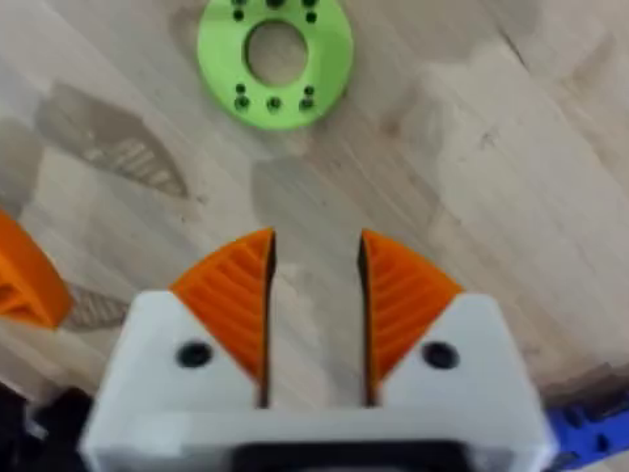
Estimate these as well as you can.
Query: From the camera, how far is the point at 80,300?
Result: 35.7 cm
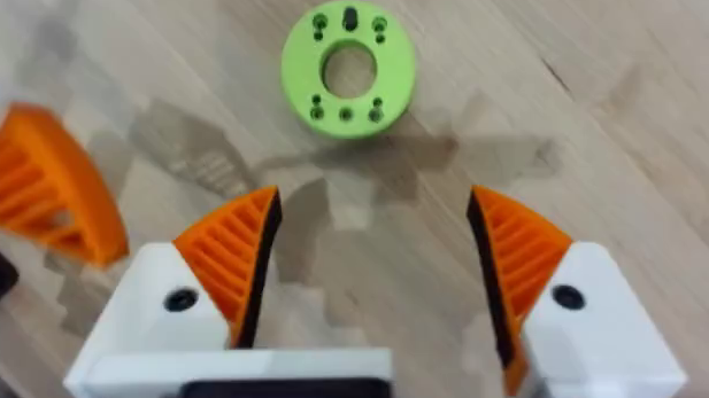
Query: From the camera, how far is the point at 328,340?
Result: 31.0 cm
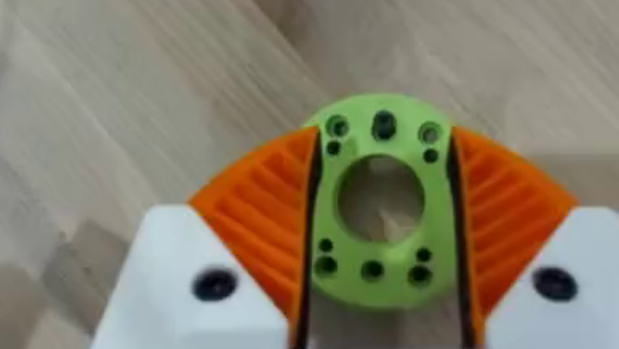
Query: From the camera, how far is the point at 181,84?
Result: 27.4 cm
